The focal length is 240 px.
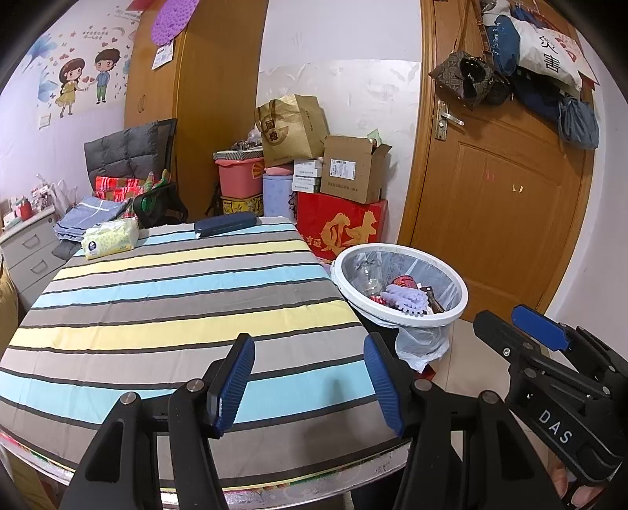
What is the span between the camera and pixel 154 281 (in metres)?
0.324

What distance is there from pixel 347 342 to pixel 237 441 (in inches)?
6.10

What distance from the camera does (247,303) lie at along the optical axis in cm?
30.2

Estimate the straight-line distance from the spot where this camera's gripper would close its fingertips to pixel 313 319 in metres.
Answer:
0.155

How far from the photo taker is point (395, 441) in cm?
15.5

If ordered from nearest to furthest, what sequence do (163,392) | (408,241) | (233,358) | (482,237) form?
(233,358)
(163,392)
(482,237)
(408,241)

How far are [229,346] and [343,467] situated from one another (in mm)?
163

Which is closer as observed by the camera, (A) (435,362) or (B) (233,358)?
(B) (233,358)

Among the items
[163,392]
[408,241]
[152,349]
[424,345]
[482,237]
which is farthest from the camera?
[408,241]

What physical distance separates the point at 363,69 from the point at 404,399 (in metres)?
1.228

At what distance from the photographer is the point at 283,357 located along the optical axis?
0.231 meters

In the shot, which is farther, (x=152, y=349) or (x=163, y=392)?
(x=152, y=349)

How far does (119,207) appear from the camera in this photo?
25.08 inches

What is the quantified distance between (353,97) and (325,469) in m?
1.227

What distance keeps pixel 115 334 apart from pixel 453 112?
1.180 meters

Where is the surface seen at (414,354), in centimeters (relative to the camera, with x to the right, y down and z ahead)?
(15.3, 12.0, 32.2)

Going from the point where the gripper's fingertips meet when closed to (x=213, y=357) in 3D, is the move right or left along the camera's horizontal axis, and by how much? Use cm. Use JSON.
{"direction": "left", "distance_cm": 9.9}

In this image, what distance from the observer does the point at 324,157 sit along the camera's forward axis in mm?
941

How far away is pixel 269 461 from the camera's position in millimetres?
137

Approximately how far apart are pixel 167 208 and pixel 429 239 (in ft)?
3.821

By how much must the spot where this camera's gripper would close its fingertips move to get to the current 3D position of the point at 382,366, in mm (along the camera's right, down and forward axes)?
(28, 1, -43)

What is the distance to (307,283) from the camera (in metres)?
0.352

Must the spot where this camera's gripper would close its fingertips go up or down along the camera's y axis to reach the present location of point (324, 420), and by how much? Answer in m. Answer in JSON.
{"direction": "down", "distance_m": 0.087}

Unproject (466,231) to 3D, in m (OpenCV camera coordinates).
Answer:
(0.670, -0.185, 0.875)

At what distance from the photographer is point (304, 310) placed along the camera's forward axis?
29.9cm

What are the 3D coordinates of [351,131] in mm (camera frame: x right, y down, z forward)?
(187, -663, 972)

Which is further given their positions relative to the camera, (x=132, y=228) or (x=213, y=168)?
(x=213, y=168)
